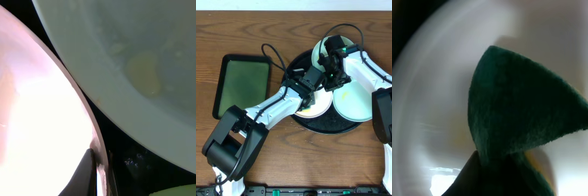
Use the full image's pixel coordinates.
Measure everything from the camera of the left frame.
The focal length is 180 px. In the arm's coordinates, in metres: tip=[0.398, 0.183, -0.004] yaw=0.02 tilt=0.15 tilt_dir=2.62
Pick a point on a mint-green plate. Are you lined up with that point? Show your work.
Mint-green plate: at (185, 82)
Going straight down, the gripper lands at: (98, 154)
Error right in the image: about 0.040 m
Error up in the image: about 0.044 m
Image right, in the arm's axes = (cos(yaw), sin(yaw)) = (cos(0.02), sin(0.02)) = (1.000, 0.020)
Image up, in the arm's axes = (-sin(yaw), cos(yaw)) = (-0.020, 1.000)
Move = error right * image right + error up * image up = 0.040 * (1.000, 0.020) + 0.044 * (-0.020, 1.000) = (0.039, 0.045) m
New position = tip + move = (0.398, 0.183) + (0.039, 0.045) = (0.437, 0.228) m
Length of the move = sqrt(0.039^2 + 0.045^2) = 0.060 m
Lined up (within 0.02 m)? 0.060 >= 0.02, so no
